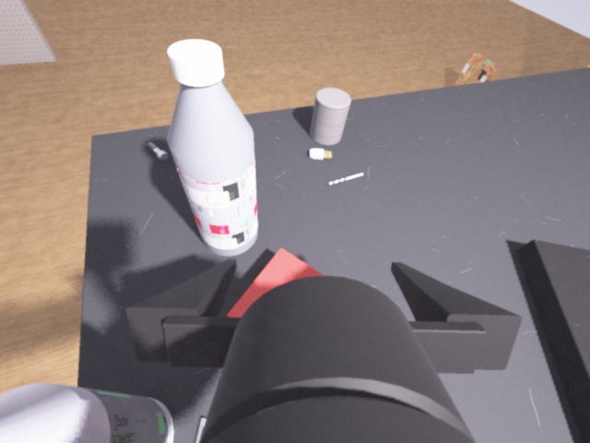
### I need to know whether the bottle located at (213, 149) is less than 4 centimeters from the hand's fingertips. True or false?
false

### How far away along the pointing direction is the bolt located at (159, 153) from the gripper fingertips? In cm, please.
20.9 centimeters forward.

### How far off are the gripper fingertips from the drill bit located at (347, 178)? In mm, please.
Looks like 227 millimeters.

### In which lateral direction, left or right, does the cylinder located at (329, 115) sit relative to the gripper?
Hmm, right.

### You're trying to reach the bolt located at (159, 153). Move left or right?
Looks like left.

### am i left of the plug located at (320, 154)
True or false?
true

